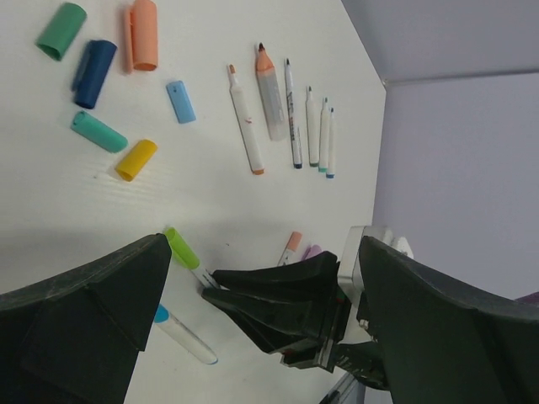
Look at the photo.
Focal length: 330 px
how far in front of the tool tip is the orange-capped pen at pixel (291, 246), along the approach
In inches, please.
About 6.0 inches

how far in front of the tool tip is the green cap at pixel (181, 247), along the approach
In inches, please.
About 2.1 inches

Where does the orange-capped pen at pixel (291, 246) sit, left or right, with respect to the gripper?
Right

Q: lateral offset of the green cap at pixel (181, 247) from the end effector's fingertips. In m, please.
0.068 meters left

